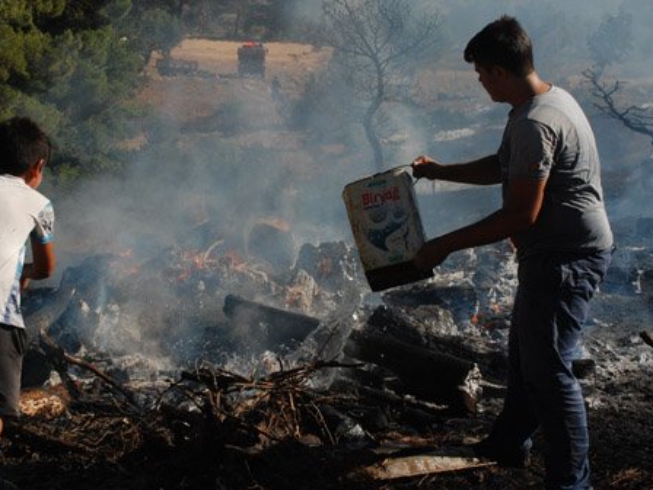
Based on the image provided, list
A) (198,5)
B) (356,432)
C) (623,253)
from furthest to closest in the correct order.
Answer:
(198,5), (623,253), (356,432)

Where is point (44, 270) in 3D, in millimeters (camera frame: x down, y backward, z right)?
(122, -3618, -1349)

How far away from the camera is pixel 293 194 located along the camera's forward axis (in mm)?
18202

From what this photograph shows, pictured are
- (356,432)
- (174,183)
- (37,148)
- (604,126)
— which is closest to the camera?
(37,148)

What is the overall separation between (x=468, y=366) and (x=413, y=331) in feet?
3.82

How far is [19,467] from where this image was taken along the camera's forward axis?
4090 millimetres

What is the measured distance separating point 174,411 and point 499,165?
2.25 metres

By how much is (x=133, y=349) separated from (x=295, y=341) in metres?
1.62

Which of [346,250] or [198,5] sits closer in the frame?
[346,250]

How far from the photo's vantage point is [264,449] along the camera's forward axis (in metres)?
3.96

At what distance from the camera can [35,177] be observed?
3615 millimetres

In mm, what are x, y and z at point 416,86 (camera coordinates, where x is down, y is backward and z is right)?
(-5237, -25553, 2961)

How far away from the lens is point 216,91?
2716 centimetres

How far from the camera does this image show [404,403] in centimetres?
497

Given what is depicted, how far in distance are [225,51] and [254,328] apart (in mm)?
28088

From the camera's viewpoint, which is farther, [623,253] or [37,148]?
[623,253]

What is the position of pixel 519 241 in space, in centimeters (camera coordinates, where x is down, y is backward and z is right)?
(-2, -361, 90)

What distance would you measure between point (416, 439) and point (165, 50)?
2569cm

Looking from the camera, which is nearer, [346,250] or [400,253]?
[400,253]

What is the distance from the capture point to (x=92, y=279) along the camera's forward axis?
8.27 metres

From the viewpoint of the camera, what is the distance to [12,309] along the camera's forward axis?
3.36m

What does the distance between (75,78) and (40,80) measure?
1561 millimetres

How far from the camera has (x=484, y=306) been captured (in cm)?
878
